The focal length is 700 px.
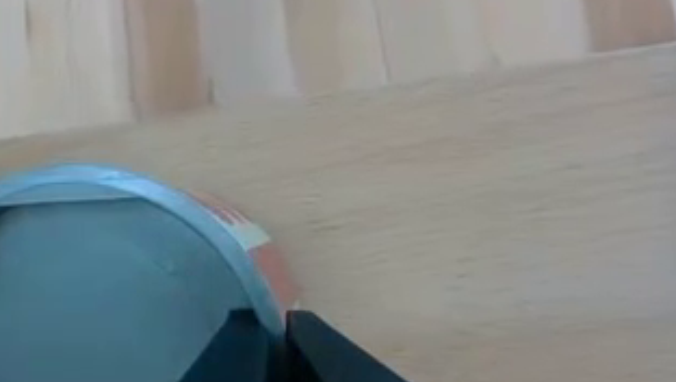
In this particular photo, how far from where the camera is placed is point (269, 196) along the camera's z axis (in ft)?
0.573

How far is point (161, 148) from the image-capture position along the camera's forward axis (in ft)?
0.581

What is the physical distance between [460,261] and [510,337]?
2.0cm

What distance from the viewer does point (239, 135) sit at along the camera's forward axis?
0.588 feet

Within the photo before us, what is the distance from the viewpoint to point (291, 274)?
0.549 ft

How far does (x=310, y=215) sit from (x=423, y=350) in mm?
41

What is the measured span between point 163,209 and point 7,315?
31mm

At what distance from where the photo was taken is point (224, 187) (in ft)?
0.573

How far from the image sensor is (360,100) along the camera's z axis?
18.3 centimetres

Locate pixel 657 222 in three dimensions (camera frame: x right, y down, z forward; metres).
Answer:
(0.072, 0.008, 0.177)

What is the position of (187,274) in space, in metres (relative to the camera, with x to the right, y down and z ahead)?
(-0.023, 0.013, 0.106)

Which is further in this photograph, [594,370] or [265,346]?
[594,370]

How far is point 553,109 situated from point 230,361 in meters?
0.125

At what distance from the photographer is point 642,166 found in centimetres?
18.1

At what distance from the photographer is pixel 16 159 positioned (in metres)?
0.173

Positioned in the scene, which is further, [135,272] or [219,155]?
[219,155]

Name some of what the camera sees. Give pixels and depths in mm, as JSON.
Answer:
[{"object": "low can", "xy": [213, 248], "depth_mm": 107}, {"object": "shelf", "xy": [549, 196], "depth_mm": 178}]
